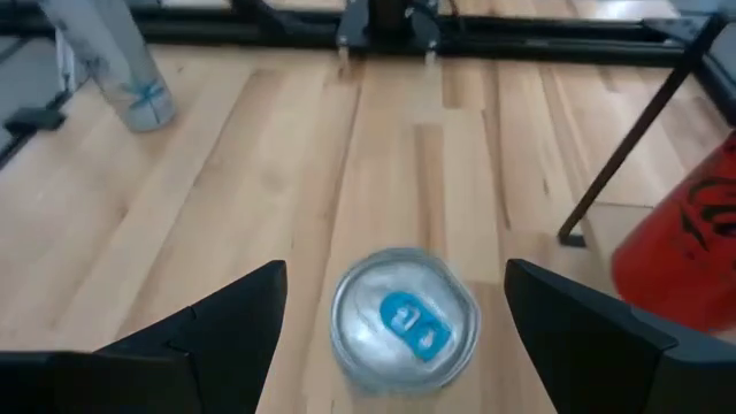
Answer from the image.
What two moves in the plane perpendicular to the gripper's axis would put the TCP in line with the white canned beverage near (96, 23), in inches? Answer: Move the gripper 9.1 in to the left and 3.6 in up.
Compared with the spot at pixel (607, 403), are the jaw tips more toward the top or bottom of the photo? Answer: The jaw tips are nearer the top of the photo than the spot at pixel (607, 403).
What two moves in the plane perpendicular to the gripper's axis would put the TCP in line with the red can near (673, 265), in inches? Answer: To line the gripper up with the red can near (673, 265) in its own frame, it should move 5.6 in to the right and 1.3 in down.
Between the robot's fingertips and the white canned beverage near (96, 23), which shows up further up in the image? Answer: The white canned beverage near (96, 23) is further up in the image.
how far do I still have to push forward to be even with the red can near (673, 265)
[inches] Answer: Still 2.6 in.
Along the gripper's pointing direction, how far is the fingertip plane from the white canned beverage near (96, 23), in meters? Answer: The white canned beverage near (96, 23): 0.242 m.
